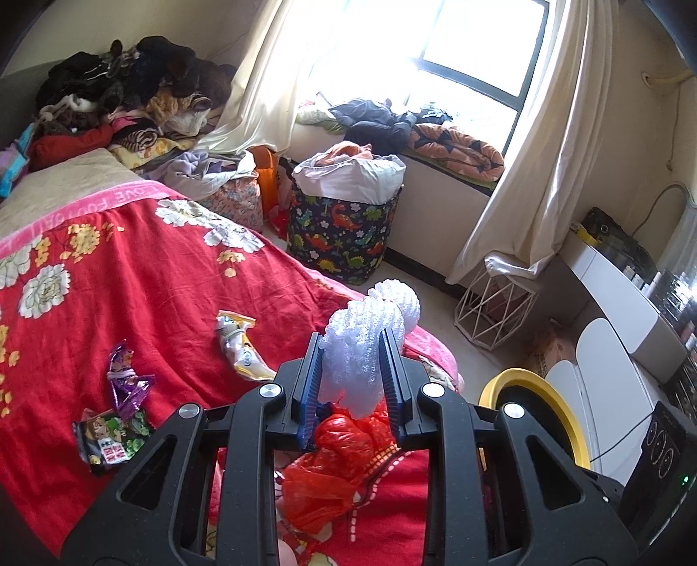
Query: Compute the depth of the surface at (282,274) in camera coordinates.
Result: I'd estimate 38.3 centimeters.
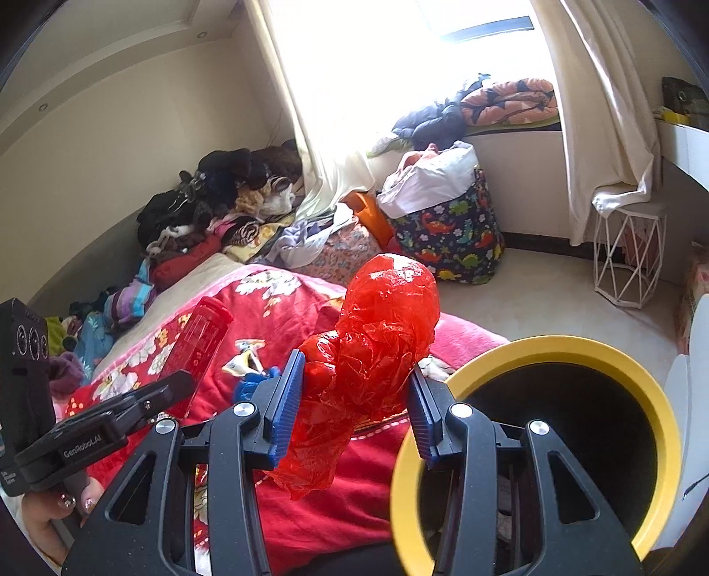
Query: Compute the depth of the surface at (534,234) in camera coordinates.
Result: I'd estimate 117.6 centimeters.
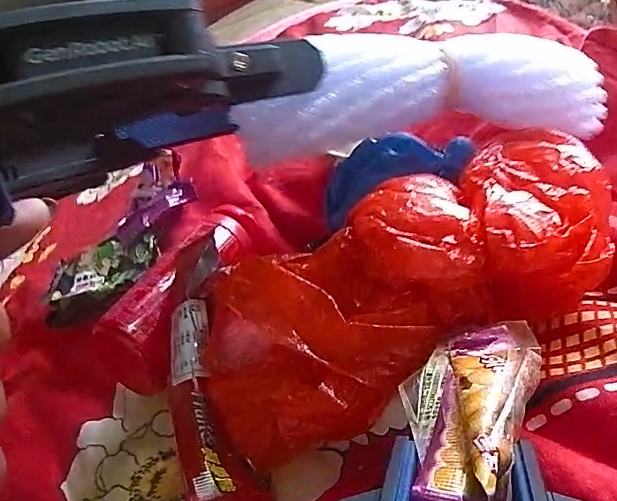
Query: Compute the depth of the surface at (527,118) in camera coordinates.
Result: I'd estimate 18.8 centimeters.
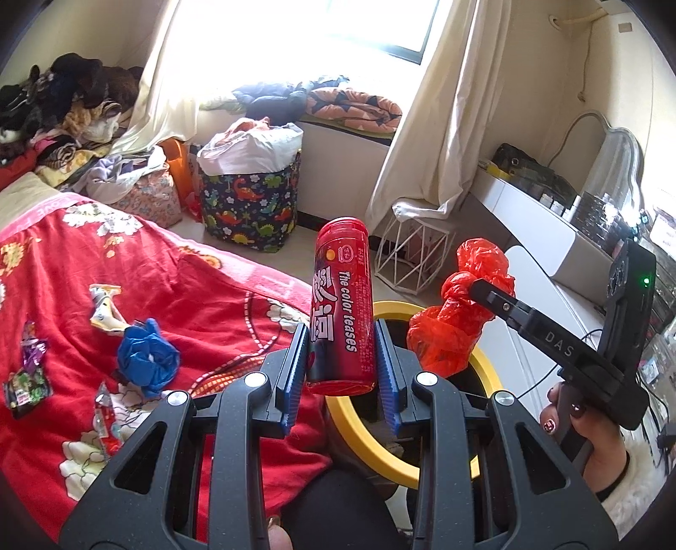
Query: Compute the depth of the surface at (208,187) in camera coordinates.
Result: I'd estimate 109.3 centimeters.
